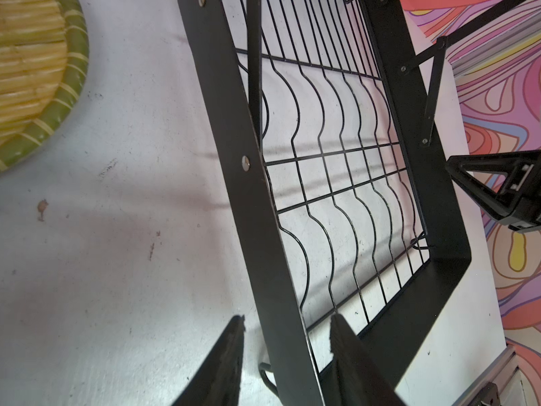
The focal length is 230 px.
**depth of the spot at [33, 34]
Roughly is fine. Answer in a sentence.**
It's 0.13 m away.

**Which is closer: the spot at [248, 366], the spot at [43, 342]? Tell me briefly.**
The spot at [43, 342].

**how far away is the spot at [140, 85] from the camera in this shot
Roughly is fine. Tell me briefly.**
Looks like 0.16 m.

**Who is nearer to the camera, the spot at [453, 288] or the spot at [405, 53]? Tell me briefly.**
Looks like the spot at [453, 288].

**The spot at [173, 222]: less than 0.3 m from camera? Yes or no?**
Yes.

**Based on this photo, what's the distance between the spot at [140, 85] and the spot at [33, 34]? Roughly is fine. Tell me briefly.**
About 0.05 m.

